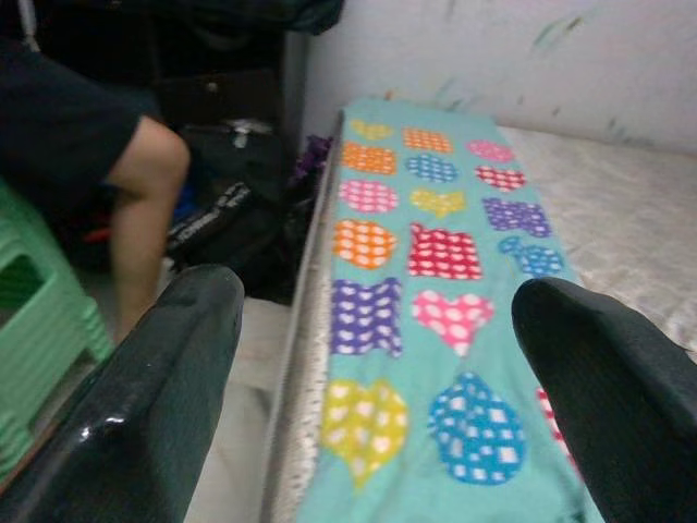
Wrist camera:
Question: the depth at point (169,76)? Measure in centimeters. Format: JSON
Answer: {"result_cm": 105.4}

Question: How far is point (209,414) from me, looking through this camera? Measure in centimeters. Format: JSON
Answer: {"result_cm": 8.2}

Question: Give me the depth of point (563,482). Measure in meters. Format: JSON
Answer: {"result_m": 0.472}

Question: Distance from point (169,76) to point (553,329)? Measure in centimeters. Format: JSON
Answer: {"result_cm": 116.6}

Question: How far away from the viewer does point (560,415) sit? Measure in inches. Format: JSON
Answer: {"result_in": 3.4}

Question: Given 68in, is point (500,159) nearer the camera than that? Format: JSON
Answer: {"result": true}

